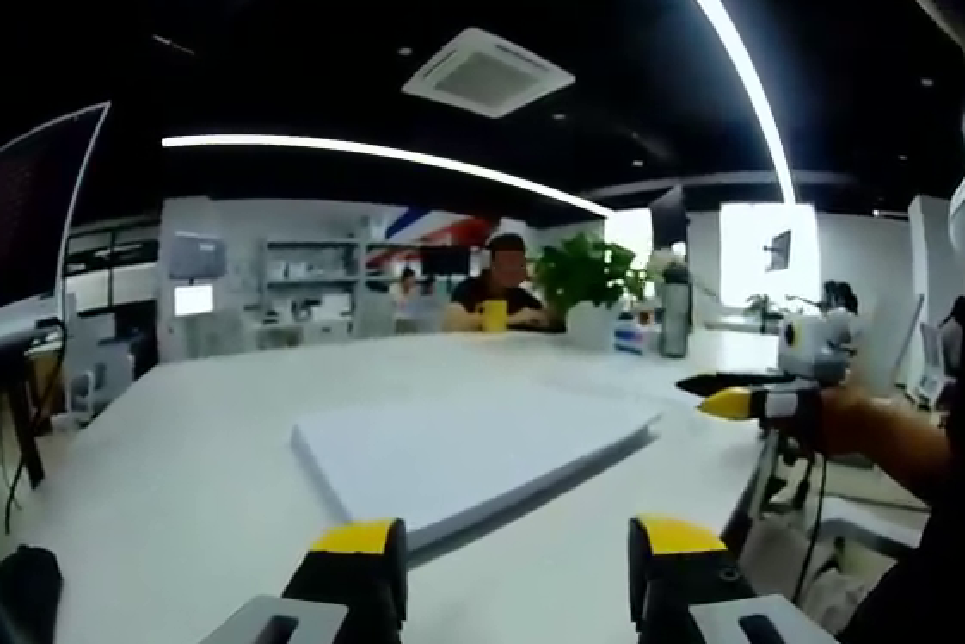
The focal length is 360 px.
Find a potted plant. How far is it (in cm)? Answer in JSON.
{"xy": [585, 276], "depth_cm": 91.6}
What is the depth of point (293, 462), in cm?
26.9
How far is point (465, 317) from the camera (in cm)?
144.8
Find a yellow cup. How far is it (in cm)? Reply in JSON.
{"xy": [496, 315], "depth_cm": 135.8}
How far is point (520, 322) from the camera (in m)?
1.477
